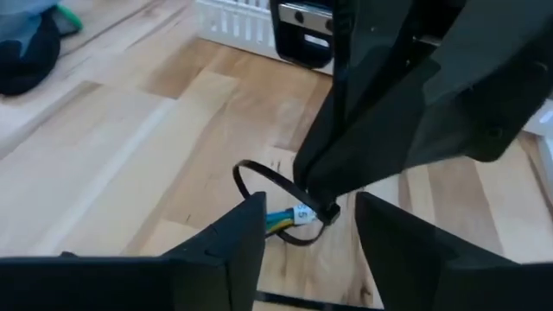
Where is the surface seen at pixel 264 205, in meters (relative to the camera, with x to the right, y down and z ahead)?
(-0.005, 0.017, 0.099)

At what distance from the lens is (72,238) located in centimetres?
15.5

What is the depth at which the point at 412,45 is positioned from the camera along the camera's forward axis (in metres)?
0.106

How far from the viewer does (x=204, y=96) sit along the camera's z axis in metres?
0.255

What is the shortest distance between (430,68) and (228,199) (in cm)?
14.1

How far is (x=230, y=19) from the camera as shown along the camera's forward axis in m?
0.298

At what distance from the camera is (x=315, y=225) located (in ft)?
0.595

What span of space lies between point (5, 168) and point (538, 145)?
17.09 inches

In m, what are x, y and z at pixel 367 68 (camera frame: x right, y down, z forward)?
(0.028, -0.029, 0.089)

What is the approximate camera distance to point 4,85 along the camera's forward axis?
221 mm

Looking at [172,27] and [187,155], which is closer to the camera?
[187,155]

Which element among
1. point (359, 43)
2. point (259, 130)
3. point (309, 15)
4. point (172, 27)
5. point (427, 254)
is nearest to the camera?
point (427, 254)

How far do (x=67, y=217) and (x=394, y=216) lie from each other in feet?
0.586

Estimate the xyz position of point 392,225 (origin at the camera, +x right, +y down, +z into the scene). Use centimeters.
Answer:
(3.1, 1.8, 7.6)

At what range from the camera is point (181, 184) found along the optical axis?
189 millimetres

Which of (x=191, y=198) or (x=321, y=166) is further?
(x=191, y=198)

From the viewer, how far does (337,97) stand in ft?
0.281

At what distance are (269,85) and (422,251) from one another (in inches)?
9.49

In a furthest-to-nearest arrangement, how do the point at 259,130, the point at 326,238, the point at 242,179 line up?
1. the point at 259,130
2. the point at 242,179
3. the point at 326,238

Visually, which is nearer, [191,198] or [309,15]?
[309,15]

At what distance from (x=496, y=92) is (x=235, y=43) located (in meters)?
0.276

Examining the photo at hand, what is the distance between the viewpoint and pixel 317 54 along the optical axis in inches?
6.49

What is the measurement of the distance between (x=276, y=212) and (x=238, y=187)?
3.1 centimetres
